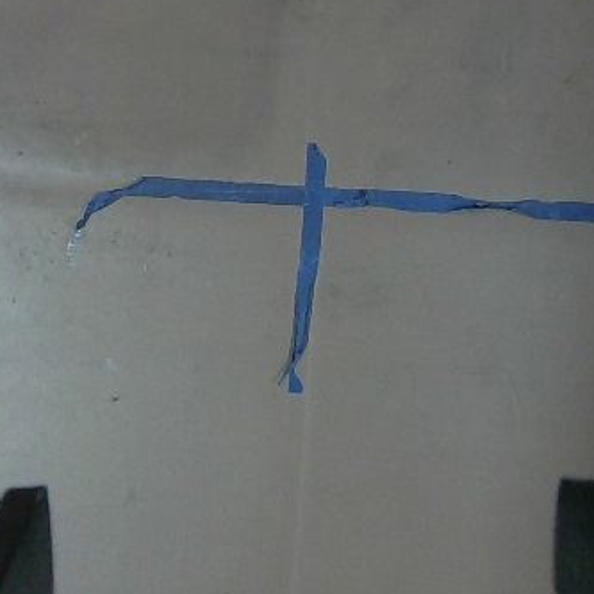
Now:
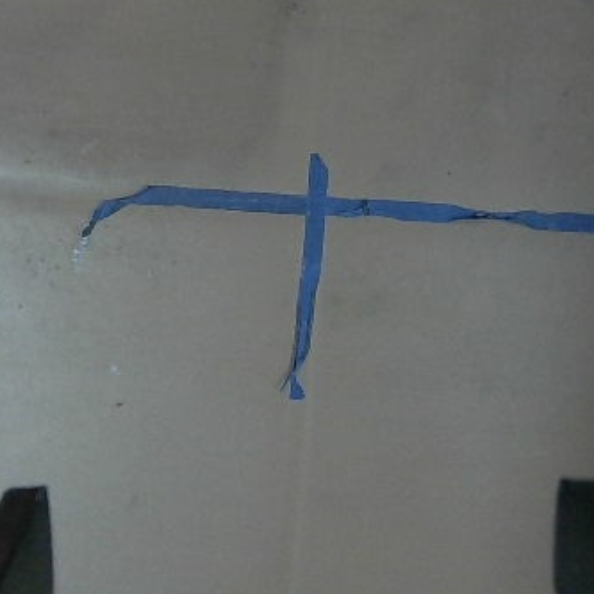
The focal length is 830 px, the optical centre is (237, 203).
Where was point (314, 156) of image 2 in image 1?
[312, 145]
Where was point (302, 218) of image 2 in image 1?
[300, 209]
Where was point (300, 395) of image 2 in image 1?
[299, 388]
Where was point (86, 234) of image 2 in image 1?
[80, 227]
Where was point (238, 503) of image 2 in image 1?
[236, 498]
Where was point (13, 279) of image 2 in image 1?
[6, 273]
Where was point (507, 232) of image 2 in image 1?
[508, 222]
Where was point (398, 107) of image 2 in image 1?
[397, 96]
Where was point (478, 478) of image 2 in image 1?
[480, 472]
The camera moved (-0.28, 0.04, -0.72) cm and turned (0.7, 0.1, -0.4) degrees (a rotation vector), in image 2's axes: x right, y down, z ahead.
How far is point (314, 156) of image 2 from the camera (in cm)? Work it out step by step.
Match in image 1: (312, 145)
Lens distortion: small
Corrected for the turn = (312, 145) rotated by (-0.7, -0.1, 0.4) degrees = (311, 156)
Disparity in x = 311 − 314 = -3 px, too small to triangulate
Depth by eye ≈ 42.3 cm
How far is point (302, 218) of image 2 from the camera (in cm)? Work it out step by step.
Match in image 1: (300, 209)
Lens distortion: small
Corrected for the turn = (300, 209) rotated by (-0.7, -0.1, 0.4) degrees = (298, 220)
Disparity in x = 298 − 302 = -4 px, too small to triangulate
Depth by eye ≈ 42.5 cm
